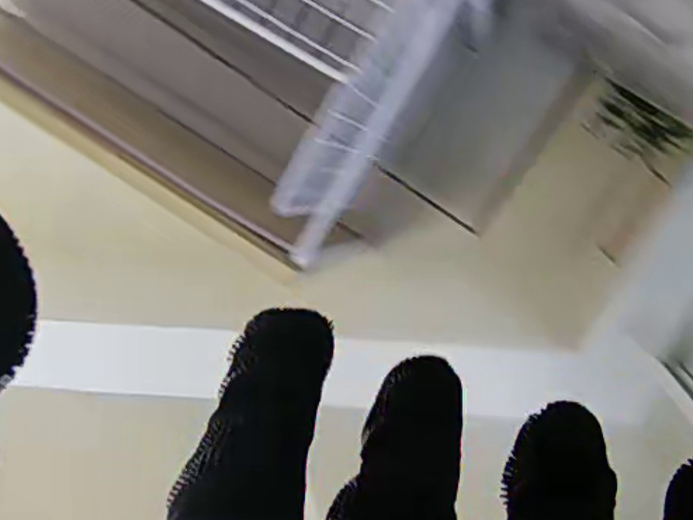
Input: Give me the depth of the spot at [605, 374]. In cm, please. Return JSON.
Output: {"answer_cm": 54.3}
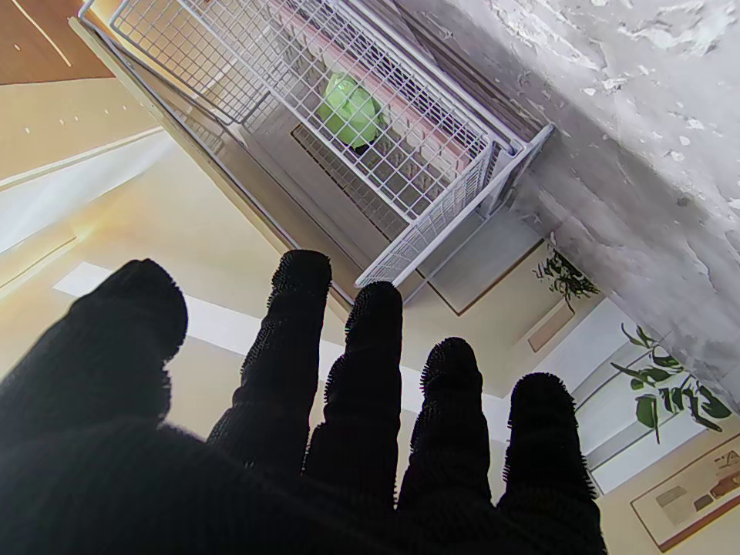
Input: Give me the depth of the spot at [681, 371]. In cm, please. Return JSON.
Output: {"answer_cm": 51.6}
